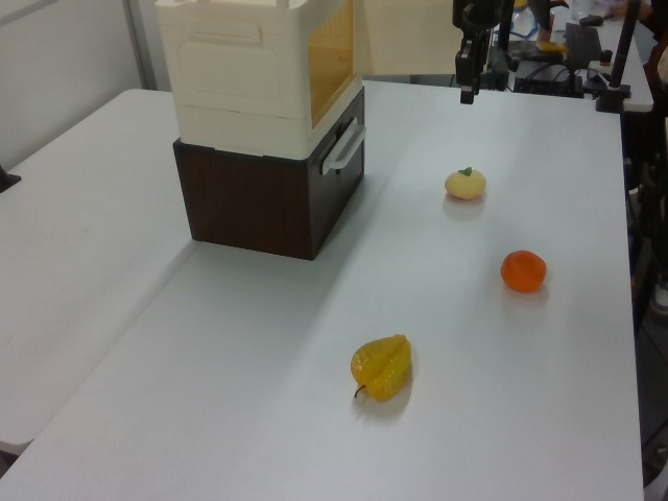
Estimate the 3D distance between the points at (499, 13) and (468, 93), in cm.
13.3
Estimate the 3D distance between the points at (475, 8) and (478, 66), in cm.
9.5
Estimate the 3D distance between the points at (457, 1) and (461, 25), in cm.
3.6
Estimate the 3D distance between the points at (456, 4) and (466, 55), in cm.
8.1
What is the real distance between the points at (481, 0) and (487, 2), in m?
0.02
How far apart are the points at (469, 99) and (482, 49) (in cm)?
8.5
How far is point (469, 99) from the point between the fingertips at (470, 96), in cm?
3.5
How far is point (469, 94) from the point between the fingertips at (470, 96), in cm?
3.9
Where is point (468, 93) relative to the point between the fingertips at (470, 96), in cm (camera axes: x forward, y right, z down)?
-3.8, -1.2, 0.4
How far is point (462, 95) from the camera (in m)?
1.07
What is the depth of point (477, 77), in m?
1.10
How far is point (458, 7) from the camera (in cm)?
98.7
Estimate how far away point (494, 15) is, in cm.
98.1
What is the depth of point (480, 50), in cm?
102.2
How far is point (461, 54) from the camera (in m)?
0.99
